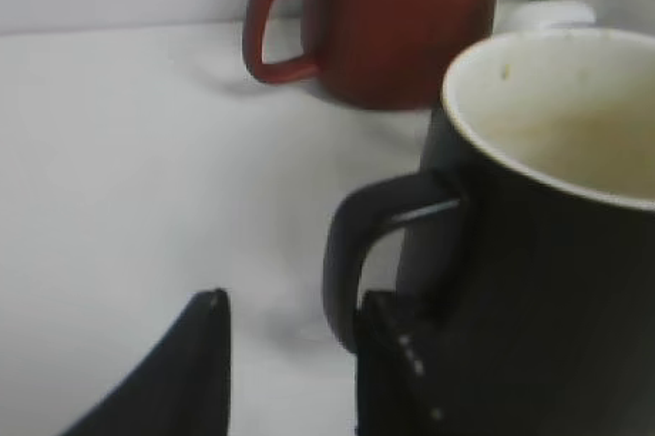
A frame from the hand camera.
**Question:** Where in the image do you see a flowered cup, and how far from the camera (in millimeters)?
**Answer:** Not found

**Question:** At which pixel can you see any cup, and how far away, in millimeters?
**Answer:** 591,292, 148 mm

